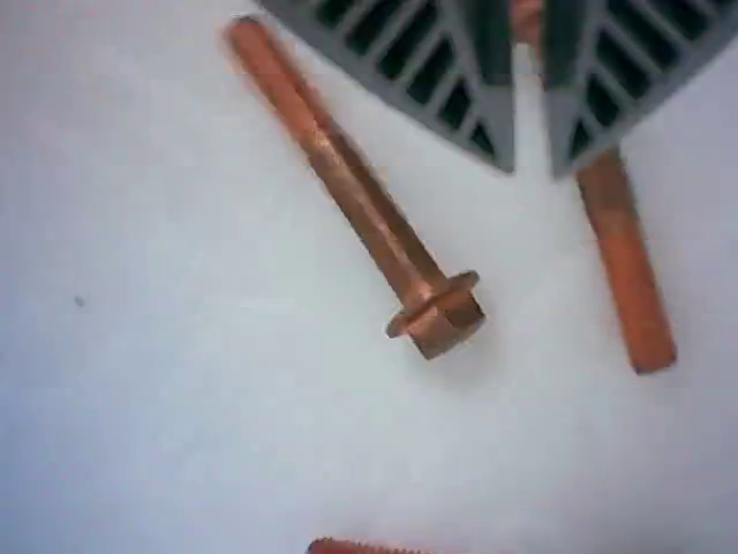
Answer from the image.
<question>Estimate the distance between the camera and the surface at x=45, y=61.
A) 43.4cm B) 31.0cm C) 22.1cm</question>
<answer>C) 22.1cm</answer>
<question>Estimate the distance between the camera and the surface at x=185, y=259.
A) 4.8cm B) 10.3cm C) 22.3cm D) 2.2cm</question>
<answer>C) 22.3cm</answer>
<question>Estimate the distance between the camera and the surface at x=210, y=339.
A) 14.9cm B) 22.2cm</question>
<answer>B) 22.2cm</answer>
